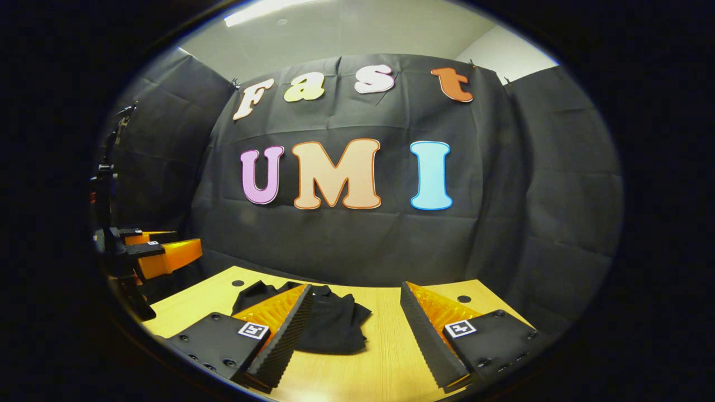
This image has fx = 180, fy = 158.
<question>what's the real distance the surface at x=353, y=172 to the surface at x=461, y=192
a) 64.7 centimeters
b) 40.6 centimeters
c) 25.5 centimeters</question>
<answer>b</answer>
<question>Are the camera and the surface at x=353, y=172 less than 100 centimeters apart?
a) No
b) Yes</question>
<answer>b</answer>
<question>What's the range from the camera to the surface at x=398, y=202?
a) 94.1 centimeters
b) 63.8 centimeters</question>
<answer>b</answer>
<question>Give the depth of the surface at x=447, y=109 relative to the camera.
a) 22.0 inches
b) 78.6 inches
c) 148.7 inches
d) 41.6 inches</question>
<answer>a</answer>
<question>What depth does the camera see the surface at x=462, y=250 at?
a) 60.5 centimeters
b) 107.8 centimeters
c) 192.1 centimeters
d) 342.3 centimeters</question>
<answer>a</answer>
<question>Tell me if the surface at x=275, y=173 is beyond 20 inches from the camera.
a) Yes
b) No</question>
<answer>a</answer>
